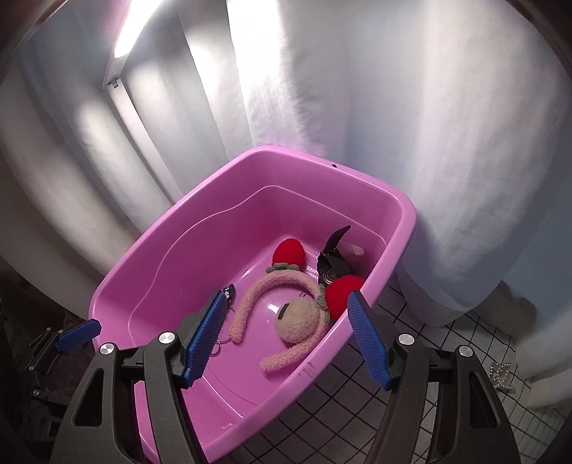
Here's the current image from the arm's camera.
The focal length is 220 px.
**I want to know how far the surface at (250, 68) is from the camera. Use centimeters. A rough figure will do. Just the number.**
20

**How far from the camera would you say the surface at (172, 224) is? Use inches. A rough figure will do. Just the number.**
10

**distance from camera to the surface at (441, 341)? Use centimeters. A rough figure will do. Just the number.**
26

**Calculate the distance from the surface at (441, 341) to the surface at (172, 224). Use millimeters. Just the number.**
438

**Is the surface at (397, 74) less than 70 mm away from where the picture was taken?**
No

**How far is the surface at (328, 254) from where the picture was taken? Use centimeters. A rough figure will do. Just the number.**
32

